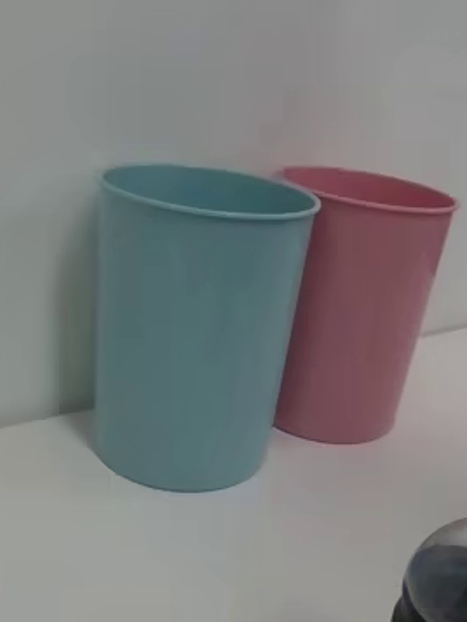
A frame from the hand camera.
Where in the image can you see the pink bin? (361,304)
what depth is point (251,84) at 602 mm
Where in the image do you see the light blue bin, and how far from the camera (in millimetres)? (197,324), 473 mm
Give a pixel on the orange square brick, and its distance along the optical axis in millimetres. This photo doesn't show any orange square brick.
